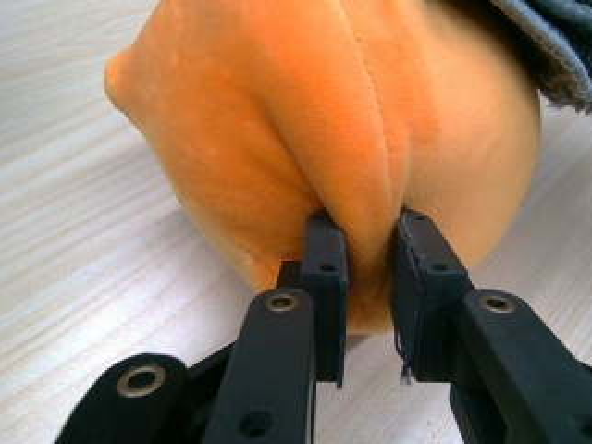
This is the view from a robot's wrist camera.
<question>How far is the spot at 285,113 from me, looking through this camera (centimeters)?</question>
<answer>Roughly 8.4 centimeters</answer>
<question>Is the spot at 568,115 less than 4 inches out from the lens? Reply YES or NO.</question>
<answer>NO</answer>
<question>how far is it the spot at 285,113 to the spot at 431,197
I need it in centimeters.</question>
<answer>Roughly 4.0 centimeters</answer>
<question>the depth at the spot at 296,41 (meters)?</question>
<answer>Roughly 0.078 meters</answer>
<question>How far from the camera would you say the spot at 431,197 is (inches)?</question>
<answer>Roughly 3.8 inches</answer>
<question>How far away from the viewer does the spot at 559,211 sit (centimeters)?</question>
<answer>Roughly 18.8 centimeters</answer>
